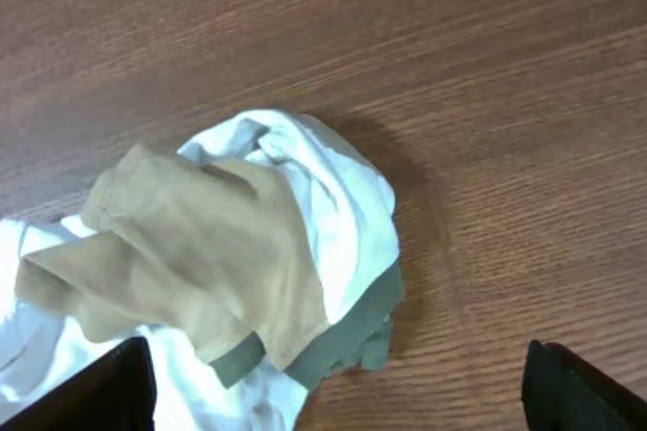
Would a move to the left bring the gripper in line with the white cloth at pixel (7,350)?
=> Yes.
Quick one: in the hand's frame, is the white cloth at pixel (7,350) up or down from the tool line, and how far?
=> 4.4 inches down.
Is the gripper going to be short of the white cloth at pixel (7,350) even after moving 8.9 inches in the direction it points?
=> No.
